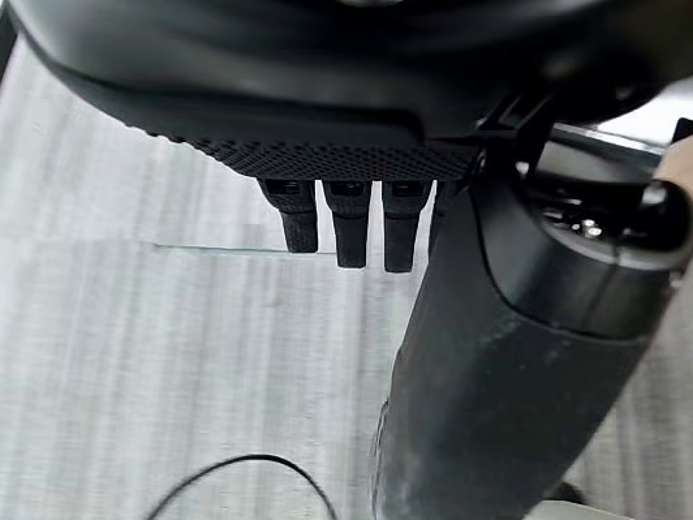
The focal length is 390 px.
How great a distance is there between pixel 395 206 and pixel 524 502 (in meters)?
0.086

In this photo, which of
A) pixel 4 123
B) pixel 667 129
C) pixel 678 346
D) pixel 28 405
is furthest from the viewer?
pixel 4 123

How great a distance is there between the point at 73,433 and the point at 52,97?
53.4 centimetres

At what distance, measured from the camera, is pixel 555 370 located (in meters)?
0.061

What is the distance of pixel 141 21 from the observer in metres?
0.051

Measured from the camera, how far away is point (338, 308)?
547 mm

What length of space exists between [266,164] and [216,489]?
0.537m

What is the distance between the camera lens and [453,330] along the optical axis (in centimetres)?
7.0

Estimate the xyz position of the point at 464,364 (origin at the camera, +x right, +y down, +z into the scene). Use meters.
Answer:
(0.021, 0.019, 0.069)

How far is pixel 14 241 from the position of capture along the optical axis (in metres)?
0.631

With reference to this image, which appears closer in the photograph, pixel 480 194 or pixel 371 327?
pixel 480 194

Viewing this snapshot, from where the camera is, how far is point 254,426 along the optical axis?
51.7 cm

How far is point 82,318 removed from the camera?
0.589 meters

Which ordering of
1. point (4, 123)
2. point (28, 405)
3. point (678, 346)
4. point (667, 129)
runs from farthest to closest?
point (4, 123) > point (28, 405) > point (678, 346) > point (667, 129)

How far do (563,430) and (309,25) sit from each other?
0.253 ft

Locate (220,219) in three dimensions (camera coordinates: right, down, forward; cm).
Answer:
(-18.7, -6.1, 60.9)

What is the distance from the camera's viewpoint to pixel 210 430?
52.5 cm

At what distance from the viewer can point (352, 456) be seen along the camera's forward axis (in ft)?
1.605

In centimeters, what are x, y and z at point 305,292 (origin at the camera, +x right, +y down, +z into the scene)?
(-5.7, 4.6, 56.0)

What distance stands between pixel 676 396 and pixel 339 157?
23.02 inches

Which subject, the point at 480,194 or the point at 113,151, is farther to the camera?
the point at 113,151

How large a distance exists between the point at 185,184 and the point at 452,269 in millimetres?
632
